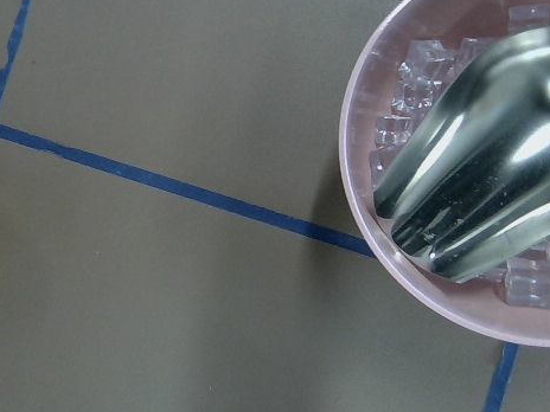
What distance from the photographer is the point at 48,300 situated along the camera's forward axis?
1.314 ft

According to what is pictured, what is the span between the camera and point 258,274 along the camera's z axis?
38.4 centimetres

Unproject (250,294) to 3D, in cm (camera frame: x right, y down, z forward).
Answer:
(-1.7, 6.1, 38.4)

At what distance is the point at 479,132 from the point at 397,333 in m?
0.152

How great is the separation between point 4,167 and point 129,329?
154 mm

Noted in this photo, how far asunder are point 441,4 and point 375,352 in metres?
0.225

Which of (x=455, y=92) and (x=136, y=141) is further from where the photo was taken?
(x=136, y=141)

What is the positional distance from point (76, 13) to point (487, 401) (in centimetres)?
39.8

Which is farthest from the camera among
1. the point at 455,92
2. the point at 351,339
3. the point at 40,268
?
the point at 40,268

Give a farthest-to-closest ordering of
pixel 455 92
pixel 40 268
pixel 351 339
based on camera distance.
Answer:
pixel 40 268 → pixel 351 339 → pixel 455 92

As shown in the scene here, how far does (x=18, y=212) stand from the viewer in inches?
15.93

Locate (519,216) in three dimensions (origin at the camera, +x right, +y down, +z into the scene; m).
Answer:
(0.129, 0.005, 0.292)

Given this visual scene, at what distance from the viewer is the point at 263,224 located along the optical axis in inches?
15.13

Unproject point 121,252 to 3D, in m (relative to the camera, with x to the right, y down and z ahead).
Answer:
(-0.111, 0.034, 0.395)

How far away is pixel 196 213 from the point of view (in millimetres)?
390

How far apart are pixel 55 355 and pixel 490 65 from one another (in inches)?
13.58

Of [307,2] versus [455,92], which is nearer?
[455,92]

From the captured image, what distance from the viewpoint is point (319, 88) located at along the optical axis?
38.2 centimetres

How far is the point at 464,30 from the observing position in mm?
335

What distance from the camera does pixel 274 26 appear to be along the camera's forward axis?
0.386m

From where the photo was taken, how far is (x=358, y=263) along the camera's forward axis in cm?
37.7

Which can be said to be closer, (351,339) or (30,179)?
(351,339)

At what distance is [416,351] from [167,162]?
0.704ft
